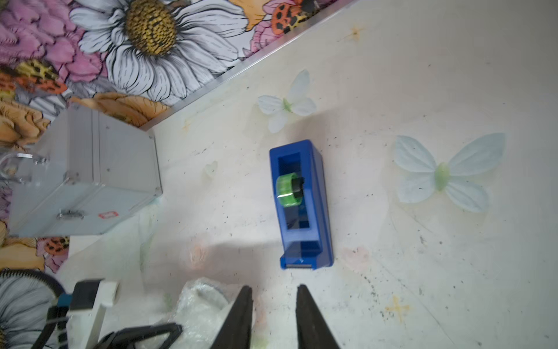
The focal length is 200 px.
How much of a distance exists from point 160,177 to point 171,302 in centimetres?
25.3

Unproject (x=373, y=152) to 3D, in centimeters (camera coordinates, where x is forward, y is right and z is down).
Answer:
(27.3, 13.9, -3.6)

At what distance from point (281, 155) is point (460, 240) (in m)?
0.22

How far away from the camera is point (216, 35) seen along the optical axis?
386mm

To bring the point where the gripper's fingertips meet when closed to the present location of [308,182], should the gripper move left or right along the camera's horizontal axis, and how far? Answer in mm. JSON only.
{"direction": "right", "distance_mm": 41}

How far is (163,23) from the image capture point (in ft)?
1.15

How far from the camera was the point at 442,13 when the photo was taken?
0.876 feet

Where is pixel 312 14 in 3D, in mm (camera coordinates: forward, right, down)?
(370, 73, -293)

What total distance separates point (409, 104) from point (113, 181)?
0.51 metres

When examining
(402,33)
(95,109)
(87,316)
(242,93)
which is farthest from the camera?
(95,109)

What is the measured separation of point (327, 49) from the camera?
1.101ft

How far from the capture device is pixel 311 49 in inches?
13.71

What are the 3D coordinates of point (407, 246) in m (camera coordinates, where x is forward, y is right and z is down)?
(0.238, 0.163, 0.075)

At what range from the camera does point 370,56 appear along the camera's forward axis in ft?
0.99

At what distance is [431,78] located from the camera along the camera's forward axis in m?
0.26

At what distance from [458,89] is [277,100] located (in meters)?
0.25

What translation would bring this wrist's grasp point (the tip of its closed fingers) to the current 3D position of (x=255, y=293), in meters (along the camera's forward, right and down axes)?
(0.216, -0.030, 0.116)

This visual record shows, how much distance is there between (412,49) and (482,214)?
21.9 cm

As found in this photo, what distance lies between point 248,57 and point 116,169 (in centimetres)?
34.4

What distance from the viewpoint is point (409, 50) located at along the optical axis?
276 millimetres

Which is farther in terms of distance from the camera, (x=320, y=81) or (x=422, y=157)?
(x=320, y=81)

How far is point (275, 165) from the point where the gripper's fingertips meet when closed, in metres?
0.18

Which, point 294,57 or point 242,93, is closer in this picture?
point 294,57

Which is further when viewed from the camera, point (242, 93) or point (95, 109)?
point (95, 109)

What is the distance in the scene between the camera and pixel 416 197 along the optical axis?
0.24 metres

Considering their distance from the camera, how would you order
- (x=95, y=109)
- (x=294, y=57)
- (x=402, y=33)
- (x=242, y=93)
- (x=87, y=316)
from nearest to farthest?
1. (x=87, y=316)
2. (x=402, y=33)
3. (x=294, y=57)
4. (x=242, y=93)
5. (x=95, y=109)

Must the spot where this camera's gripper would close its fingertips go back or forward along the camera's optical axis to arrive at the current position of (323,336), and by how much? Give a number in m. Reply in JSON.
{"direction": "back", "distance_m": 0.032}
